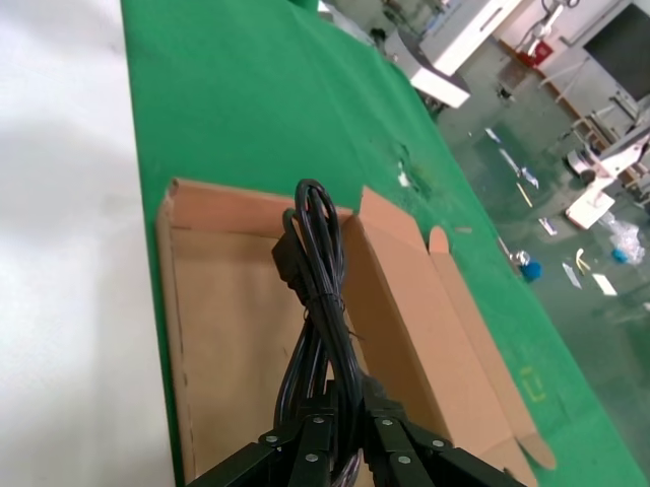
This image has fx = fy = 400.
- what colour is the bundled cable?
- black
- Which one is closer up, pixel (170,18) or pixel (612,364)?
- pixel (170,18)
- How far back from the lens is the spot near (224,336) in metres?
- approximately 0.29 meters
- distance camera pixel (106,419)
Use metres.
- approximately 0.22 meters
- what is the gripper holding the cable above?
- the gripper is holding the cable above an open brown box.
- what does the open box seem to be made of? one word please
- cardboard
